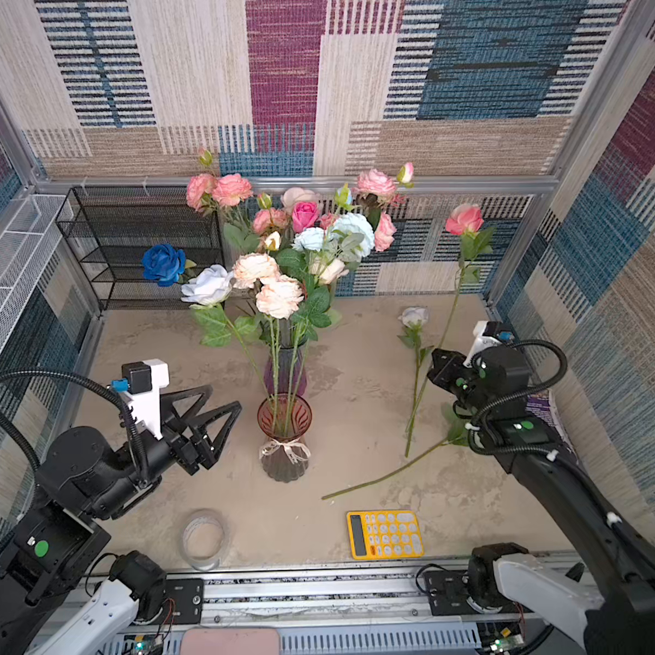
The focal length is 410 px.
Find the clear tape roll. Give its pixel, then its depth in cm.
(198, 516), 80.1 cm
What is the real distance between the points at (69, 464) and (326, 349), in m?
0.79
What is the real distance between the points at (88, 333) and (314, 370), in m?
0.68
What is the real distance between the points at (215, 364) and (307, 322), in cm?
44.4
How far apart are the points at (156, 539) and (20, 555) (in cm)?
42.2
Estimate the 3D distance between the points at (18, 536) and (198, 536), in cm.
43.6
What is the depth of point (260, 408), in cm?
76.0
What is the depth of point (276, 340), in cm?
71.1
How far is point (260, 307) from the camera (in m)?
0.67
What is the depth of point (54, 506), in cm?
46.4
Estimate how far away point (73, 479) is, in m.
0.40
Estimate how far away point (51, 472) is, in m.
0.40
